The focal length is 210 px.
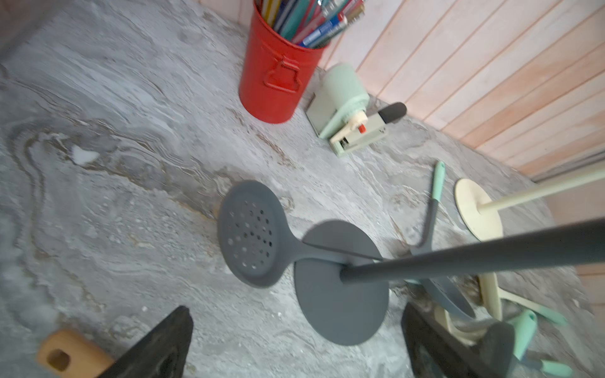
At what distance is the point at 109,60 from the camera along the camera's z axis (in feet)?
0.826

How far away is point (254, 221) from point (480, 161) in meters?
0.600

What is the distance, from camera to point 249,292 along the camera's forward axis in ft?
0.724

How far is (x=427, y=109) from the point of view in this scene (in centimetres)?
50.3

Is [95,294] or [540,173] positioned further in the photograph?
[540,173]

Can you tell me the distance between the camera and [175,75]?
27.9cm

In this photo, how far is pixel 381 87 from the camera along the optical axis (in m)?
0.464

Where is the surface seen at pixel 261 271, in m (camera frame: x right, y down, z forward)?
(-0.036, 0.074, 0.213)

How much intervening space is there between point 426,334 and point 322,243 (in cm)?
19.4

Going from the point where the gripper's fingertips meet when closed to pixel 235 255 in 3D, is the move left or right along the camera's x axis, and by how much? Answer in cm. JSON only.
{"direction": "left", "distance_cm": 5.6}

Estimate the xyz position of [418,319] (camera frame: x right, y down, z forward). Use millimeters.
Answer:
(48, 47, 84)

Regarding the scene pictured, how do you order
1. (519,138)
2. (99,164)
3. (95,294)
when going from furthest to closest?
(519,138), (99,164), (95,294)

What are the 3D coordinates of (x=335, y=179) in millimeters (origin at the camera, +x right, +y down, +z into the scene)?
(58, -19, 323)

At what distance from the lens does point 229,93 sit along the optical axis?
0.995 feet

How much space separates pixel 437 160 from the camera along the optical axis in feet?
1.501

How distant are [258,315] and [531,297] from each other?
546 mm

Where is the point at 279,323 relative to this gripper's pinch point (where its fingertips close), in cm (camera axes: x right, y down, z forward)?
(-1.8, 7.8, 12.7)

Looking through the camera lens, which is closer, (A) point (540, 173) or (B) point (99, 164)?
(B) point (99, 164)

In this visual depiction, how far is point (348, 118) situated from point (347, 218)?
13.2 cm

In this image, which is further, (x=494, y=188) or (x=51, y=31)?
(x=494, y=188)

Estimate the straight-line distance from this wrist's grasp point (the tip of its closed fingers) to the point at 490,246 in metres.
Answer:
0.127

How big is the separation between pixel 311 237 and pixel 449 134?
520 mm

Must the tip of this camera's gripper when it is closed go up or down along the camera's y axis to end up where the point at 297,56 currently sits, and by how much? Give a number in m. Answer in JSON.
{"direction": "up", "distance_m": 0.186}

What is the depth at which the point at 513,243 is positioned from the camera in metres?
0.122

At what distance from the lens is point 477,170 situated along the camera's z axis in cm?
51.0

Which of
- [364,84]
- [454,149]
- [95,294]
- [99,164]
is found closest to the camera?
[95,294]

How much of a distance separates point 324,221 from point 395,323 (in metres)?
0.153
